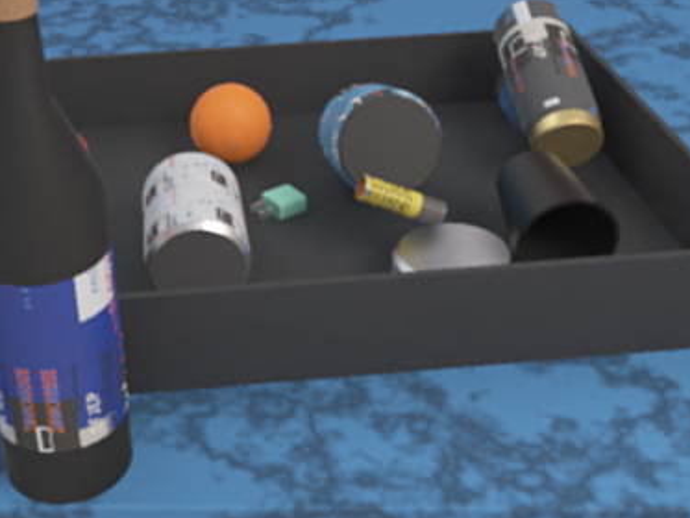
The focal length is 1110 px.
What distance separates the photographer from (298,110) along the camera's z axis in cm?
106.3

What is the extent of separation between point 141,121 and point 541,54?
37.4 centimetres

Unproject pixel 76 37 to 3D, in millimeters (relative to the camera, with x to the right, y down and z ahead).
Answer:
(-307, -253, 1238)

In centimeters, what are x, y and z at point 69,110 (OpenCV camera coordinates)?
(-25.9, -14.0, 102.1)

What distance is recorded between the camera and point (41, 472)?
0.622 m

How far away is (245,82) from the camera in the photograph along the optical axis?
3.403 ft

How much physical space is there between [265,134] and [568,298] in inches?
13.13

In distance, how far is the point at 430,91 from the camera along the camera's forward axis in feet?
3.530

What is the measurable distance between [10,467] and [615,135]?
0.588 metres

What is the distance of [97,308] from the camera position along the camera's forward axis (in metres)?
0.583

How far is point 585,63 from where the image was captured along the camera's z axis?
1.024 metres

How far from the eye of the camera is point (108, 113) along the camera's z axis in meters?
1.030

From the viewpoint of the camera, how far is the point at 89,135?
1022mm
